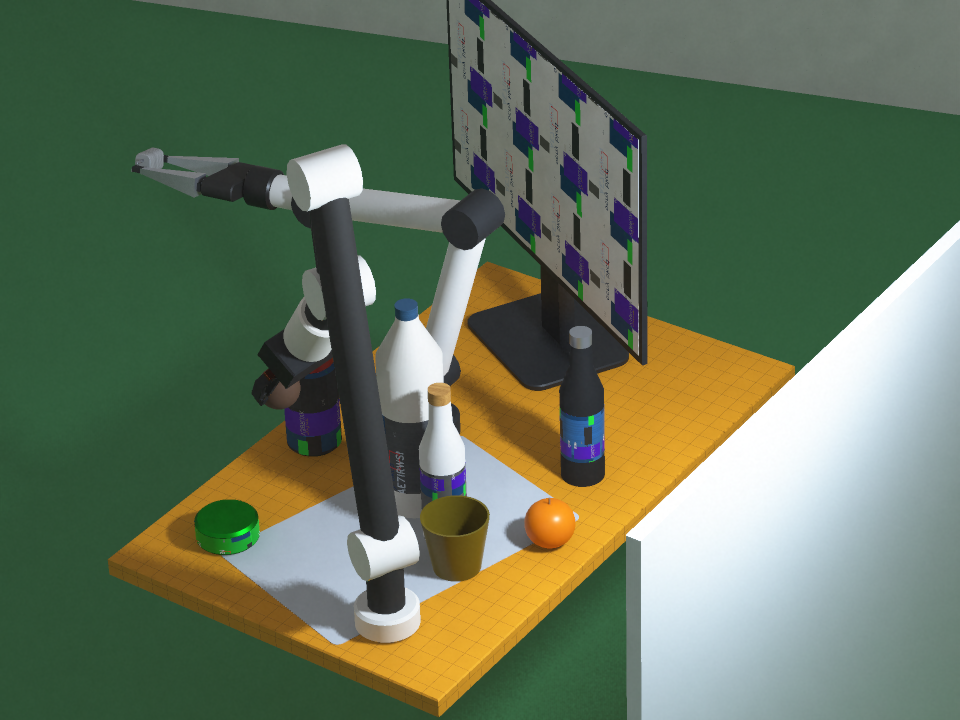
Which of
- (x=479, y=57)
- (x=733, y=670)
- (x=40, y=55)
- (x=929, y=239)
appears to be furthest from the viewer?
(x=40, y=55)

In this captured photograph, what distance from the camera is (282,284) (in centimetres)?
573.1

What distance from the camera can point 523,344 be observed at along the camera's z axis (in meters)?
4.37

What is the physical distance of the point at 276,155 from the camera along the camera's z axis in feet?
20.15

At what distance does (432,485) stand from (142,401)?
1.58m

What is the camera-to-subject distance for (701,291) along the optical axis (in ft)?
18.58

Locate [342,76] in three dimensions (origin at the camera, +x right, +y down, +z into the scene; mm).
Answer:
(-292, -602, 6416)

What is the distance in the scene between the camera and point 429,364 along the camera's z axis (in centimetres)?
392.0

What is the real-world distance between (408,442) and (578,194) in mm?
437

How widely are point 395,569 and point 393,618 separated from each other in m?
0.07

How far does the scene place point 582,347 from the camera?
156.79 inches

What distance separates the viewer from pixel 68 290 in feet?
18.82

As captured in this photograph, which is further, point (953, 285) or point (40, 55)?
point (40, 55)

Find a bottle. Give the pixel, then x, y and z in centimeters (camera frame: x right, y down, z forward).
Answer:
(406, 399), at (-9.6, 5.1, 393.4)

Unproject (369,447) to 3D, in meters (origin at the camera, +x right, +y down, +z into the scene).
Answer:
(-0.135, 0.107, 3.704)

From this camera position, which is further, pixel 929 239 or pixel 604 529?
pixel 929 239

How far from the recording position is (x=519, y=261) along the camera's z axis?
577.3 cm

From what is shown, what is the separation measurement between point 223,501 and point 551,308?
613 mm
